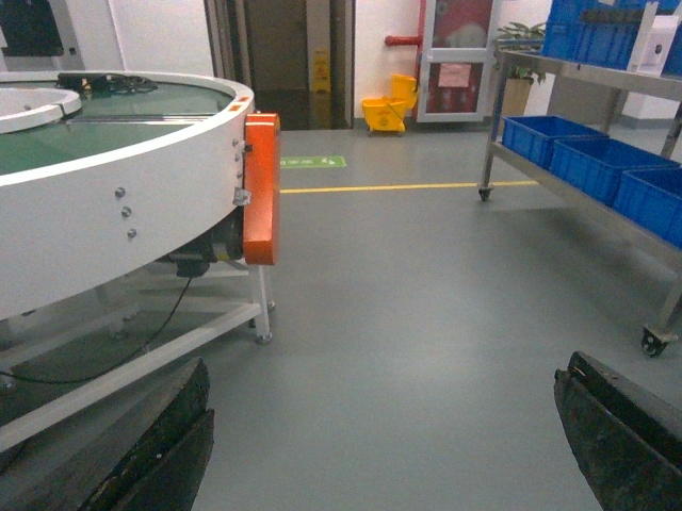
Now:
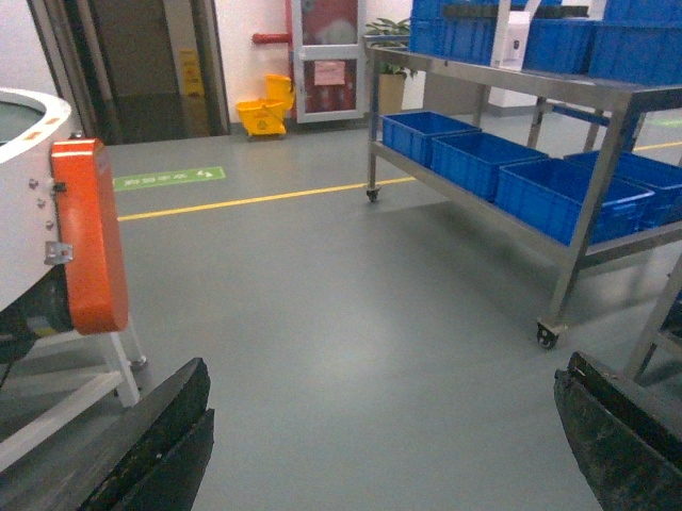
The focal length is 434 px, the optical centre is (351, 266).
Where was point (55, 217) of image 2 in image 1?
[243, 170]
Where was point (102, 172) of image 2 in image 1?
[277, 141]
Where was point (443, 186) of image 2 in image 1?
[560, 188]
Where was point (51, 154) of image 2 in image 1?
[245, 123]
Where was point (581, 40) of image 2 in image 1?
out of view
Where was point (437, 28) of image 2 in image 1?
[574, 32]
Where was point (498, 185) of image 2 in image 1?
[618, 189]
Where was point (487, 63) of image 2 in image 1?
[623, 67]
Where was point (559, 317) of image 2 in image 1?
[669, 326]
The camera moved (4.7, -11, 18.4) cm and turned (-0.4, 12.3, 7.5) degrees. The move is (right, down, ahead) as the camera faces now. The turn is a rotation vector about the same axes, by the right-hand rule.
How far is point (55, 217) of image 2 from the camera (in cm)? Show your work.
Same point in image 1: (243, 170)
Lens distortion: small
Corrected for the turn = (243, 170) rotated by (0.4, -12.3, -7.5) degrees = (123, 181)
Shift in x = 123 - 55 = 68 px
Pixels from centre = 123 - 351 = -228 px
Depth = (focal length * move right - pixels from centre * move ahead) / shift = (434 * 4.7 - (-228) * 18.4) / 68 = (2039.8 - (-4195.2)) / 68 = 6235 / 68 = 91.7 cm
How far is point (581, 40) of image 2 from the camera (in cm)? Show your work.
Same point in image 1: out of view, so can't triangulate
Depth ~ 148.5 cm
